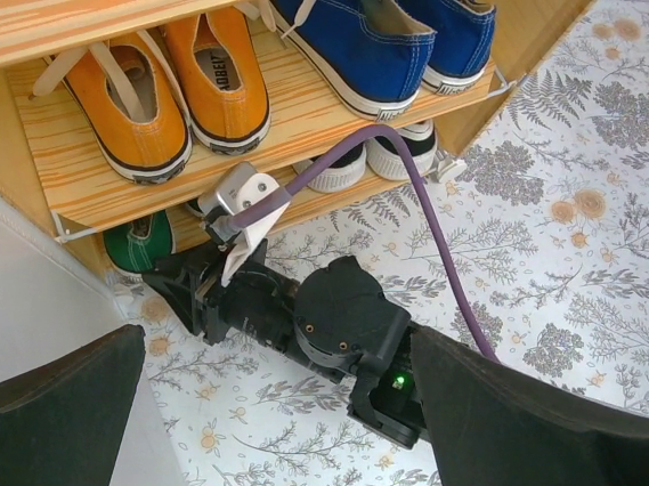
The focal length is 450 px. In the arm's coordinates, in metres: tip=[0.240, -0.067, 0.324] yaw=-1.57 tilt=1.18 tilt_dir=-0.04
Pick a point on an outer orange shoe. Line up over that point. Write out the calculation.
Outer orange shoe: at (209, 45)
Where the gripper would land: (253, 392)
Gap right in the picture ≈ -0.042 m
Gap up in the picture ≈ 0.231 m
Picture right, in the arm's axes = (cos(yaw), sin(yaw)) = (cos(-1.57), sin(-1.57)) = (0.001, -1.000)
Picture up, in the arm's axes = (-sin(yaw), cos(yaw)) = (1.000, 0.001)
Move = gap right × picture right + gap up × picture up = -0.042 × (0.001, -1.000) + 0.231 × (1.000, 0.001) = (0.231, 0.042) m
Goal = tip + move = (0.240, -0.067) + (0.231, 0.042) = (0.471, -0.025) m
Length of the move = √(0.231² + 0.042²) = 0.235 m
Lined up to begin with (within 0.02 m)? 0.235 ≥ 0.02, so no
